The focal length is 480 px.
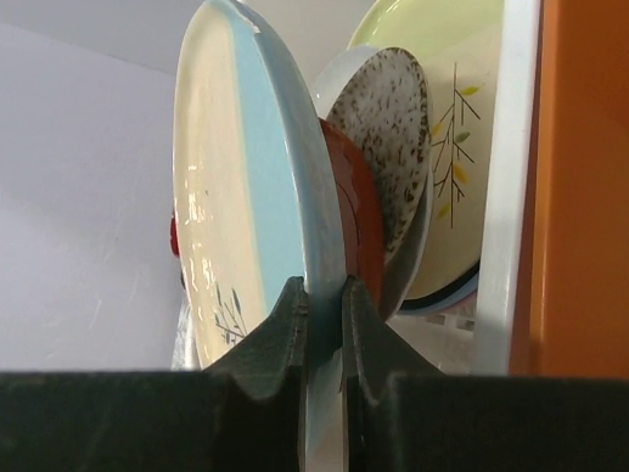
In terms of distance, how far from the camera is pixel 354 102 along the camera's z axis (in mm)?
271

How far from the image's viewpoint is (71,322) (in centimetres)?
88.6

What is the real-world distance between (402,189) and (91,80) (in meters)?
0.82

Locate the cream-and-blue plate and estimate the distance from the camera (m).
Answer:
(248, 173), 0.203 m

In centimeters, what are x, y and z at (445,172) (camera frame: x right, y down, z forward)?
(7.3, -3.5, 26.1)

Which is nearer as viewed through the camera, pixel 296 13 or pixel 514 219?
pixel 514 219

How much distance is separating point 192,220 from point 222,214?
2.27 inches

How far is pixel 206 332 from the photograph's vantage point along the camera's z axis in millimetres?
285

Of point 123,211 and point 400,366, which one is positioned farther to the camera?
point 123,211

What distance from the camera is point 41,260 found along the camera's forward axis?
2.804 ft

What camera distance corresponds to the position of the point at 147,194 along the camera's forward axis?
932 millimetres

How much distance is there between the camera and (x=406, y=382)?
0.03m

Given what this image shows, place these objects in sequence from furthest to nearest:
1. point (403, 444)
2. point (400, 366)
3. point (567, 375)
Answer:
point (567, 375) > point (400, 366) > point (403, 444)

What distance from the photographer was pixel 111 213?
904mm

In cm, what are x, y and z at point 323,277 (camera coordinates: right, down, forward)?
(0.2, 1.1, 12.6)

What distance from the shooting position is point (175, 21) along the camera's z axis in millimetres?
668

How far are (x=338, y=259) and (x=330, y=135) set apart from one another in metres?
0.11

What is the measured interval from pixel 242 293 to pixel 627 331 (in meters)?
0.15
